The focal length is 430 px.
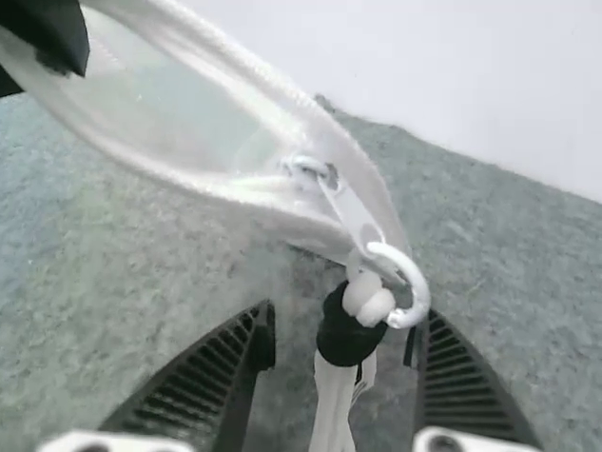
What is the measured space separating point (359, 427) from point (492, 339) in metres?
0.090

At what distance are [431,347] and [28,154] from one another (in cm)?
36.7

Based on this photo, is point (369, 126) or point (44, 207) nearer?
point (44, 207)

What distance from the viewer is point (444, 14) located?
35.8cm

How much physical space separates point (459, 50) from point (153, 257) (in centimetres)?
29.6

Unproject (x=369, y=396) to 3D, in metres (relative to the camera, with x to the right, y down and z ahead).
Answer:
(0.032, 0.081, 0.203)

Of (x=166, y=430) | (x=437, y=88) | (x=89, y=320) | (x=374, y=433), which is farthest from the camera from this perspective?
(x=437, y=88)

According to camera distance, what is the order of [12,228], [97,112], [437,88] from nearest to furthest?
[97,112], [12,228], [437,88]

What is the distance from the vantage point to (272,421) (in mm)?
193

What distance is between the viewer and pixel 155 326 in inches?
9.03

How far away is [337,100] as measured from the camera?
469mm

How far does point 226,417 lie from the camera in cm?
9.0

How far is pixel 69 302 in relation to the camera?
24.1 centimetres

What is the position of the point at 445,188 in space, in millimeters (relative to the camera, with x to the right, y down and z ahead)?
(115, -30, 340)

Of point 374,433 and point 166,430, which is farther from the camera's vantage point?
point 374,433

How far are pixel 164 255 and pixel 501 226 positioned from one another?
0.761ft

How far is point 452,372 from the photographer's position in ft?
0.309

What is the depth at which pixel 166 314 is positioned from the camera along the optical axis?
0.236 metres

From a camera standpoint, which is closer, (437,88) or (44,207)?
(44,207)

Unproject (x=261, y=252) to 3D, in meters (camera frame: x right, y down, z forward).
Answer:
(-0.026, 0.017, 0.274)

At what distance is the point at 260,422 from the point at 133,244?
5.67 inches

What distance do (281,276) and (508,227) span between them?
168mm

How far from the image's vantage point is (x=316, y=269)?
26.4cm
